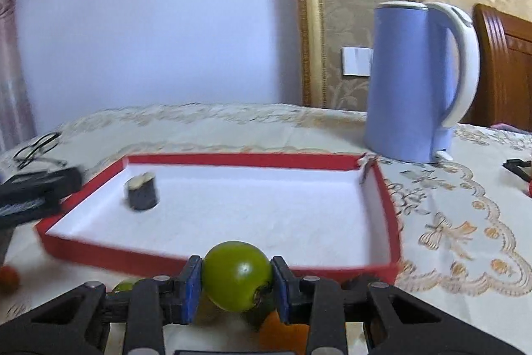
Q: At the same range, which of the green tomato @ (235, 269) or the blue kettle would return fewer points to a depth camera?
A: The green tomato.
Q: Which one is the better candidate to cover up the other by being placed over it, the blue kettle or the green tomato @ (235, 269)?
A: The blue kettle.
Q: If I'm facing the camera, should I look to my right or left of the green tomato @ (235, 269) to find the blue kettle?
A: Left.
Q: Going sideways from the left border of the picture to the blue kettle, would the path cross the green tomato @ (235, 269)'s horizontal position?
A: Yes.
